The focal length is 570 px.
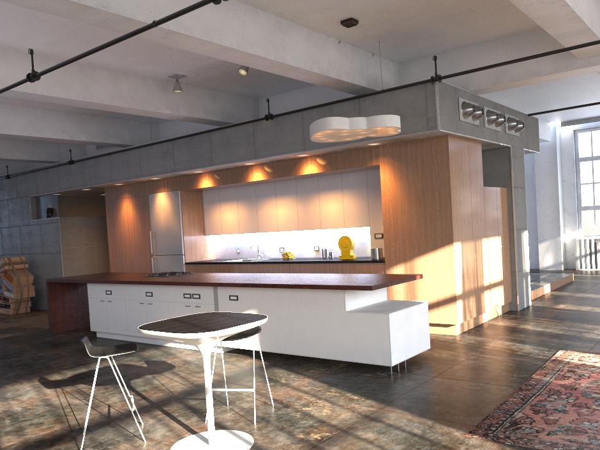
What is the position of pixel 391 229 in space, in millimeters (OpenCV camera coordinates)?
(1320, 65, 8112)

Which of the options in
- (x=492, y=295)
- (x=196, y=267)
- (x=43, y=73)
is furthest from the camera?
(x=196, y=267)

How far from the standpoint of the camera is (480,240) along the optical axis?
27.1 ft

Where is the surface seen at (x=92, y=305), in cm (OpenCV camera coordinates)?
(-336, 131, 925)

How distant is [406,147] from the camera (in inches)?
312

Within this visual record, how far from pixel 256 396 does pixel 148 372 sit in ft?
6.12

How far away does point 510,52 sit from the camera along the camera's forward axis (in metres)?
7.53

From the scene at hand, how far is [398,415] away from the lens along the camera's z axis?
4.61 m

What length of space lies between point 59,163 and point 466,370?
408 inches

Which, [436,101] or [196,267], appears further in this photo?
[196,267]

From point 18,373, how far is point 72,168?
6.42 metres

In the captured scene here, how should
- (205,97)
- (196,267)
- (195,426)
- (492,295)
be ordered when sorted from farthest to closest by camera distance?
(196,267) > (205,97) > (492,295) > (195,426)

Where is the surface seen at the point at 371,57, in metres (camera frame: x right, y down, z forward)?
(1.00, -2.34, 7.97)

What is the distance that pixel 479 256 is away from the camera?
324 inches

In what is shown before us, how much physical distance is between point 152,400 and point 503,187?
6.55 meters

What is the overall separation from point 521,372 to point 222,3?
4784 mm

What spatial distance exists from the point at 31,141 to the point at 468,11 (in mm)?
10313

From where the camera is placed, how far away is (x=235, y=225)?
10884 mm

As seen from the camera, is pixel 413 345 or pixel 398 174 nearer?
pixel 413 345

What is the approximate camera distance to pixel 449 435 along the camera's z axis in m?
4.11

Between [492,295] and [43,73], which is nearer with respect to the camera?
[43,73]

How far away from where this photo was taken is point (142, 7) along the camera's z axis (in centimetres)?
501

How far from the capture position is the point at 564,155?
15.2 m
